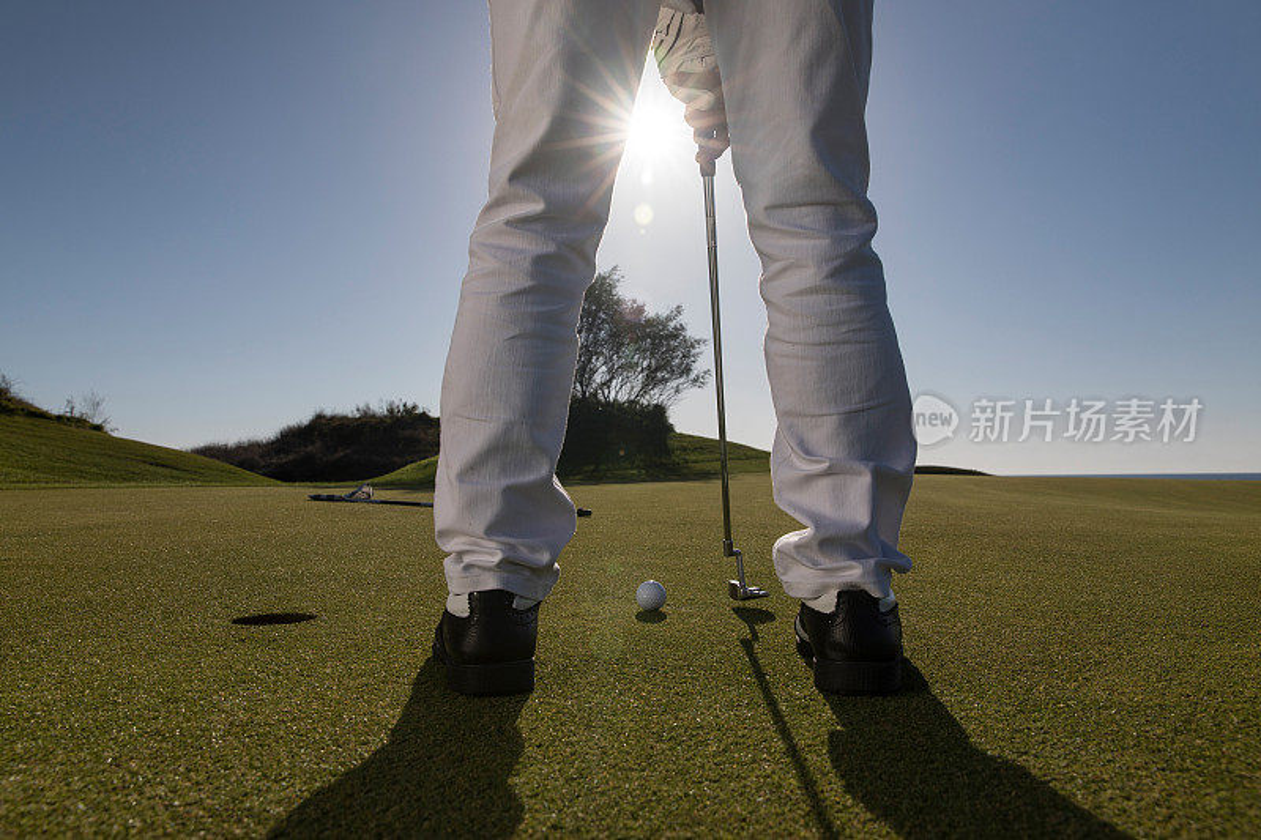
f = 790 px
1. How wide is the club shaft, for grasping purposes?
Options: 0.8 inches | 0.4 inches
0.4 inches
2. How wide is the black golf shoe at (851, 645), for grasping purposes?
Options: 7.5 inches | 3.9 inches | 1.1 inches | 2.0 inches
3.9 inches
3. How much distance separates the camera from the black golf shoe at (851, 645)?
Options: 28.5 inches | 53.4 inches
28.5 inches
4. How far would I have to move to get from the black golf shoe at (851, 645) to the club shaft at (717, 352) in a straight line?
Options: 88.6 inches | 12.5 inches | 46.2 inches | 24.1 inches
24.1 inches
